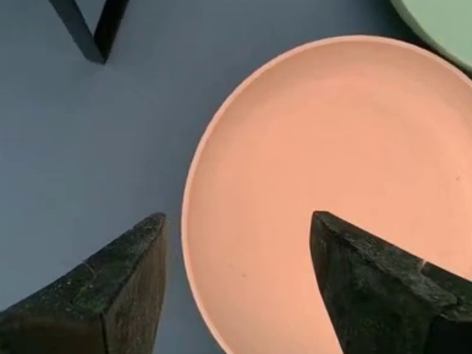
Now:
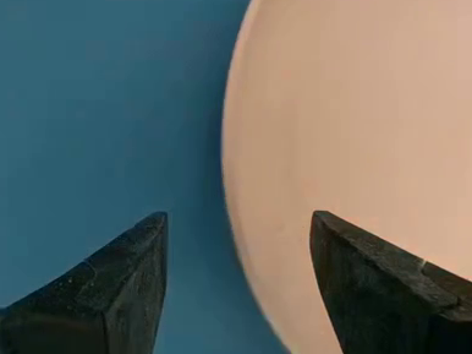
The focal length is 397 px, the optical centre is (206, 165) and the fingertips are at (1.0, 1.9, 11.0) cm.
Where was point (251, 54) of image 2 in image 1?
[209, 161]
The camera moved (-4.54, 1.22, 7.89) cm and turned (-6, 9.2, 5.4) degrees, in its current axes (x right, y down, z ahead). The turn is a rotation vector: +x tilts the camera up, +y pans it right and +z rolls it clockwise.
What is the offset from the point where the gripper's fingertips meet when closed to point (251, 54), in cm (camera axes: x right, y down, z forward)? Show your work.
In image 1: (209, 161)
Lens distortion: small
With the camera's turn undone = (209, 161) rotated by (6, -9.2, -5.4) degrees = (142, 122)
Shift in x = 142 - 251 = -109 px
Pixels from centre = 142 - 206 = -64 px
Depth = (focal length * move right - pixels from centre * move ahead) / shift = (397 * (-4.54) - (-64) * 7.89) / (-109) = (-1802.38 - (-504.96)) / (-109) = -1297.42 / (-109) = 11.9 cm
Right of the camera = (x - centre x) * depth / focal length = (251 - 206) * 11.9 / 397 = 1.3 cm
Down from the camera = (y - centre y) * depth / focal length = (54 - 165) * 11.9 / 397 = -3.3 cm
From the fingertips = (right, down, depth) - fingertips = (1.3, -3.3, 11.9) - (1.0, 1.9, 11.0) = (0.3, -5.2, 0.9) cm
Would closing now pinch that exact spot? no
